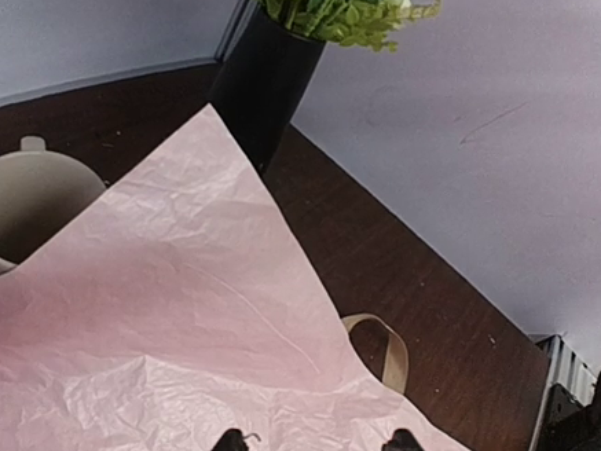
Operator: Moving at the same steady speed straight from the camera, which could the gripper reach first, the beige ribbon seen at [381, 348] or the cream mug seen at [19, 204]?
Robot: the cream mug
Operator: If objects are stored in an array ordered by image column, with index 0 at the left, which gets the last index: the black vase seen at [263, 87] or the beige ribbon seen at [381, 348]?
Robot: the beige ribbon
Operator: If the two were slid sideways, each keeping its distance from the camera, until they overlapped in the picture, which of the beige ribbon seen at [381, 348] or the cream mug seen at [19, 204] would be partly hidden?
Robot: the beige ribbon
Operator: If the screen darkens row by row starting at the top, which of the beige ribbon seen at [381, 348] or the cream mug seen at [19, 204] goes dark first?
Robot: the cream mug
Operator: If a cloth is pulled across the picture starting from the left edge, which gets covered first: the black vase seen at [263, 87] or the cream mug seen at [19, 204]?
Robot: the cream mug
